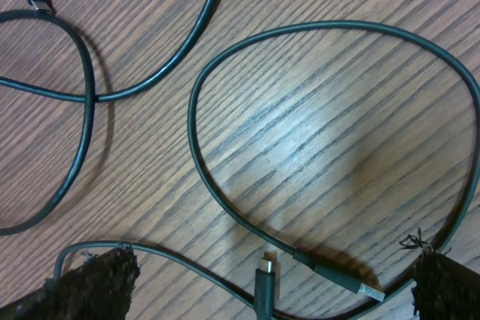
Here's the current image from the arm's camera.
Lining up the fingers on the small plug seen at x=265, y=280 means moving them 0 inches left and 2 inches down.
